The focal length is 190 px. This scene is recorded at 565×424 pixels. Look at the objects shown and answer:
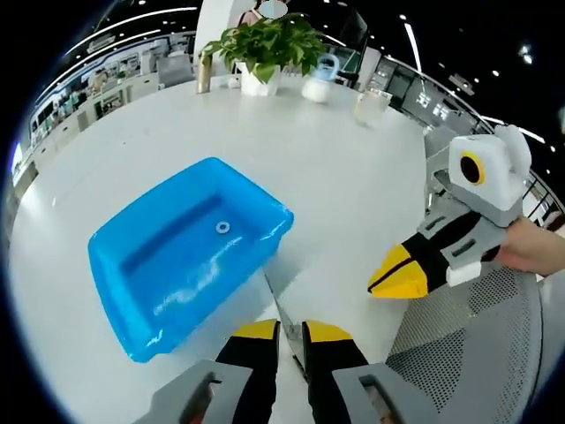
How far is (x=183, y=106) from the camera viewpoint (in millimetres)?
399

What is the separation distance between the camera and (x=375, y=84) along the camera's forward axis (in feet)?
12.429

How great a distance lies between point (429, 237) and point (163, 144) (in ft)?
1.434

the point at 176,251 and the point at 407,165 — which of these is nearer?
the point at 176,251

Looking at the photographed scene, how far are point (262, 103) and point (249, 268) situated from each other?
521 mm

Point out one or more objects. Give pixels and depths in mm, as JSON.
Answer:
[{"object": "white table", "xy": [353, 169], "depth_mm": 324}]

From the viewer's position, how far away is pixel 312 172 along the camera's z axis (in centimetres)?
28.9

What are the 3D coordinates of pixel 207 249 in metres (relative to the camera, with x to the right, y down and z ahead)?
(-0.088, 0.020, 0.175)

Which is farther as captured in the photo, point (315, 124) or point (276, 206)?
point (315, 124)

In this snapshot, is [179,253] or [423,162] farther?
[423,162]

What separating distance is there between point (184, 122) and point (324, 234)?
413 millimetres

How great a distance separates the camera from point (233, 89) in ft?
1.789

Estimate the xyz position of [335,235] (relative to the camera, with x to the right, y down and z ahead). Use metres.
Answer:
(0.052, 0.007, 0.222)

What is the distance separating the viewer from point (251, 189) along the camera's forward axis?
0.170 m

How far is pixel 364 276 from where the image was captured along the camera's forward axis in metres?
0.197

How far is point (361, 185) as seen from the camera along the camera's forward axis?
0.299m

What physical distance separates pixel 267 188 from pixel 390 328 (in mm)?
231

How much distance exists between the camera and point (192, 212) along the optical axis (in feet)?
0.628
